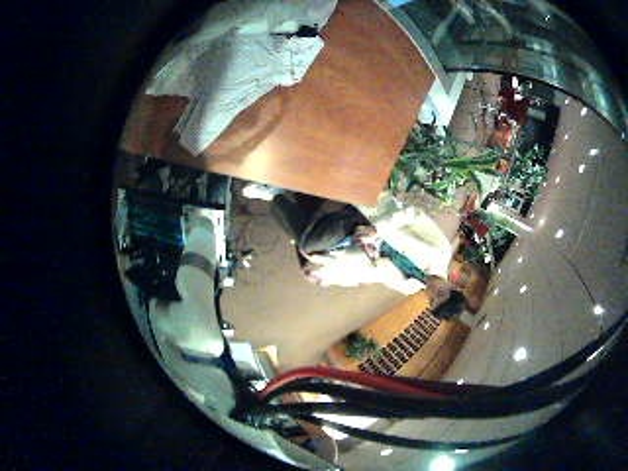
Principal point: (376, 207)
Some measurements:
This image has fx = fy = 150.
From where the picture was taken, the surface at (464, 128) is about 252.3cm away.
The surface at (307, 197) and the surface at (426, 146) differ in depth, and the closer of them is the surface at (426, 146).
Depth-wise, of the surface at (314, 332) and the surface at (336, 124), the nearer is the surface at (336, 124).
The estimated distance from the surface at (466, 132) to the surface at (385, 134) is 315.7cm.
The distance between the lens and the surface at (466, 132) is 260.7cm.
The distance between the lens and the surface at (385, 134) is 44.4cm.
